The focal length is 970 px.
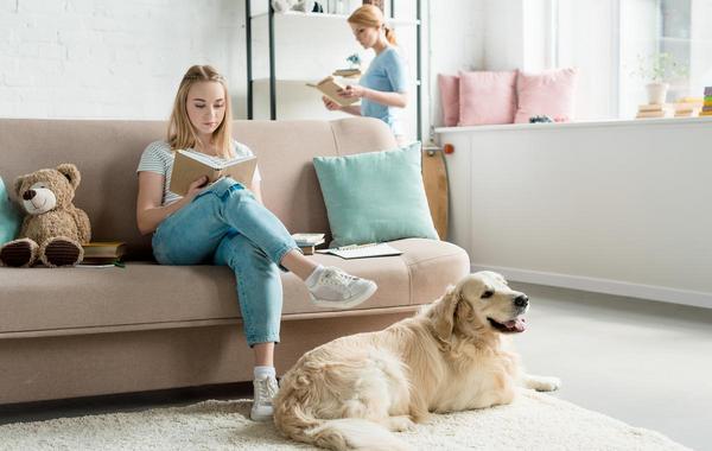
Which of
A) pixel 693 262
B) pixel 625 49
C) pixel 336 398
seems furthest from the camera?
pixel 625 49

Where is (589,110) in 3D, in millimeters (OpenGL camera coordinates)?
(1346, 661, -5590)

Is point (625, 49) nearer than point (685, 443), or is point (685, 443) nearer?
point (685, 443)

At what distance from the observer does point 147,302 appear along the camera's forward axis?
8.93 ft

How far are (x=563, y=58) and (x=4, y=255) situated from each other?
388cm

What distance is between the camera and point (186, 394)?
3.06 metres

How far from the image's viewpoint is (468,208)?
581cm

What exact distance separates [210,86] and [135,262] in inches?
24.7

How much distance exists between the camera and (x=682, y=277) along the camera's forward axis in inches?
177

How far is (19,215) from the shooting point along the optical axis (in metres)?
3.11

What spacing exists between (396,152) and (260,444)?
4.83 feet

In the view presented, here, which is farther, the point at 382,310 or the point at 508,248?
the point at 508,248

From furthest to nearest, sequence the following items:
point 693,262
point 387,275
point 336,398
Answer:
point 693,262 → point 387,275 → point 336,398

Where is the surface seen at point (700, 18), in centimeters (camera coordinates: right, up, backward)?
(172, 103, -484)

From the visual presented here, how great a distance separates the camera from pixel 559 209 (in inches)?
204

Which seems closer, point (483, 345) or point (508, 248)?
point (483, 345)

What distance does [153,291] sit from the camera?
2730mm

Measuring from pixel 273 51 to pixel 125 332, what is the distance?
2691mm

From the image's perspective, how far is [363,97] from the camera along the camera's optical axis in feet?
15.2

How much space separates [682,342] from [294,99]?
2700 mm

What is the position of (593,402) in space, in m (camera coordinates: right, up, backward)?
(0.71, -0.53, -2.87)

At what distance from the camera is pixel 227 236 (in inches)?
115

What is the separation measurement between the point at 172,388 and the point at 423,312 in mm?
899
